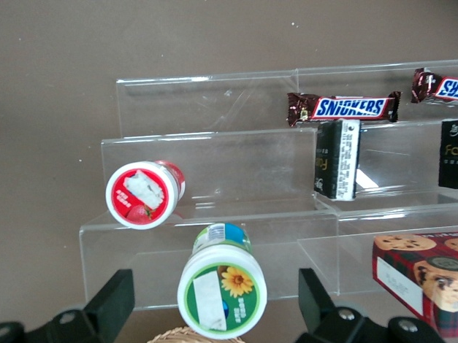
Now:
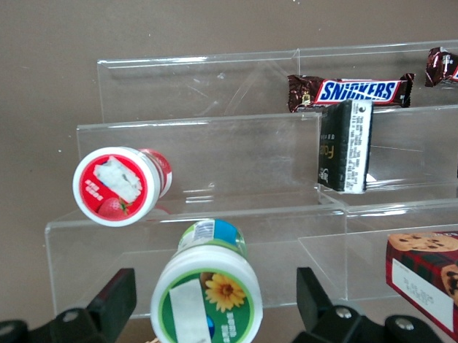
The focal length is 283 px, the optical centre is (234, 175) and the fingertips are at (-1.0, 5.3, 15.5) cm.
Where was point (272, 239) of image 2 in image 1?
[273, 240]
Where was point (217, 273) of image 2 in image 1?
[231, 266]
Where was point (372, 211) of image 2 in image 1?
[360, 215]
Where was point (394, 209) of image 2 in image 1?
[380, 214]
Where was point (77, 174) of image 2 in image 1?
[109, 185]
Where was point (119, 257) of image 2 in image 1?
[142, 256]
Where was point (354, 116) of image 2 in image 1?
[344, 134]
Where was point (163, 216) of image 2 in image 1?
[178, 220]
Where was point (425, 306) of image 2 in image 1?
[402, 295]
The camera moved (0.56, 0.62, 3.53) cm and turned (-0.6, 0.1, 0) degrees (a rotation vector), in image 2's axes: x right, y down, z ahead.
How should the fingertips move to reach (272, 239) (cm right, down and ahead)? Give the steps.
In image 1: (273, 240)
Lens distortion: small
Corrected for the turn = (273, 240) rotated by (0.6, -0.1, 0) degrees = (272, 237)
Parallax in y = 237 - 239 = -2 px, too small to triangulate
Depth by eye ≈ 22.0 cm
Right of the camera = (x - centre x) · depth / focal length = (272 - 234) · 22.0 / 283 = 3.0 cm
Down from the camera = (y - centre y) · depth / focal length = (239 - 175) · 22.0 / 283 = 5.0 cm
From the fingertips = (right, down, depth) - fingertips = (3.0, 5.0, 22.0) - (-1.0, 5.3, 15.5) = (4.0, -0.3, 6.5) cm
Between the fingers? no
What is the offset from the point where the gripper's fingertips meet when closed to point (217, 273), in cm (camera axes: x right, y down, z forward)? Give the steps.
In image 1: (231, 266)
Lens distortion: small, but the parallax is too slight for a reliable depth
Depth by eye ≈ 13.2 cm
Right of the camera = (x - centre x) · depth / focal length = (217 - 234) · 13.2 / 283 = -0.8 cm
Down from the camera = (y - centre y) · depth / focal length = (273 - 175) · 13.2 / 283 = 4.6 cm
From the fingertips = (right, down, depth) - fingertips = (-0.8, 4.6, 13.2) - (-1.0, 5.3, 15.5) = (0.2, -0.7, -2.3) cm
Between the fingers? maybe
